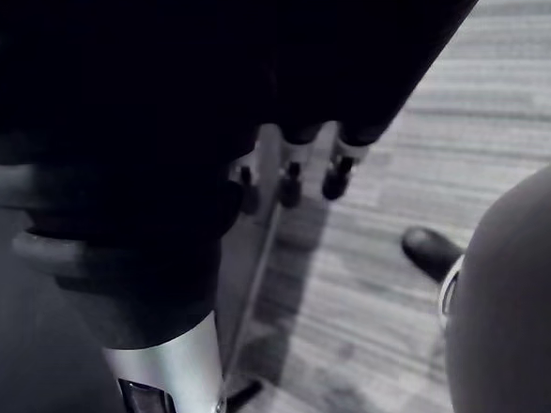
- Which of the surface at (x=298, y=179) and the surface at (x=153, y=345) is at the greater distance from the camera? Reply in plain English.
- The surface at (x=298, y=179) is deeper.
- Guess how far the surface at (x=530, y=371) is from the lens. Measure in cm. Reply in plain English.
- Depth: 13.7cm.
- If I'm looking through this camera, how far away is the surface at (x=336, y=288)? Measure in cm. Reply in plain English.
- Somewhere near 57.1cm.
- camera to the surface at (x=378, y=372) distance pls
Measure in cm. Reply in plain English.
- Maybe 51.7cm.
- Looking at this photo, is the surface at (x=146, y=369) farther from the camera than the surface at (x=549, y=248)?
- nope
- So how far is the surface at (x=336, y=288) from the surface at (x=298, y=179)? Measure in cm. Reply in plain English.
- My estimate is 43.0cm.
